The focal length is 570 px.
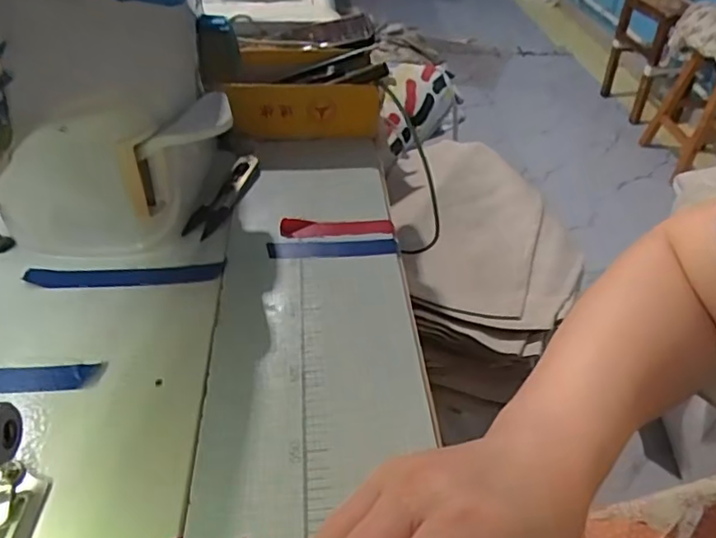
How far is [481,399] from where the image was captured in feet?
1.886

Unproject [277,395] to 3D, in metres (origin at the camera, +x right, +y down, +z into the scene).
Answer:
(-0.043, 0.068, 0.311)

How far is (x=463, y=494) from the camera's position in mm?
200

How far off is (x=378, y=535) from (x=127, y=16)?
0.252 m

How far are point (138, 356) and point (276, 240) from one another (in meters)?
0.125

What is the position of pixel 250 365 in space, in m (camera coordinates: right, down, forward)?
(-0.060, 0.054, 0.325)

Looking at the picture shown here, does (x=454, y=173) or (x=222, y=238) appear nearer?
(x=222, y=238)

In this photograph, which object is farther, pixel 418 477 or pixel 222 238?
pixel 222 238

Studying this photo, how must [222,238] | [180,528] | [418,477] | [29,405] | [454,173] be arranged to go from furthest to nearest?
1. [454,173]
2. [222,238]
3. [29,405]
4. [180,528]
5. [418,477]

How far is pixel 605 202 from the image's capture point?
1.807 m

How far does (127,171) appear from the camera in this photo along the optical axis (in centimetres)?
35.3

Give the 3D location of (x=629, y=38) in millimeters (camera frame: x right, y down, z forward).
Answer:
(1069, -907, 2206)

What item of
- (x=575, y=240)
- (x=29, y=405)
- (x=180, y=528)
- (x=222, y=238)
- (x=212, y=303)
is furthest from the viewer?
(x=575, y=240)

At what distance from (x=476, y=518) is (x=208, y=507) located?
130mm

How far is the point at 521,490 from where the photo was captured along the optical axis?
20.7cm

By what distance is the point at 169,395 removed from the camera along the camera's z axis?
12.19 inches

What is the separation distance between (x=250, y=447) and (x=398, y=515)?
0.353 ft

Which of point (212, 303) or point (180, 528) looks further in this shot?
point (212, 303)

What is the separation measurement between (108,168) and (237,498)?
8.08 inches

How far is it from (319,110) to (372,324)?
23.3cm

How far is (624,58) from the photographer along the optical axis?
2.303 m

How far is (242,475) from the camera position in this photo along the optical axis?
0.901ft

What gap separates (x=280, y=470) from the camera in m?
0.277
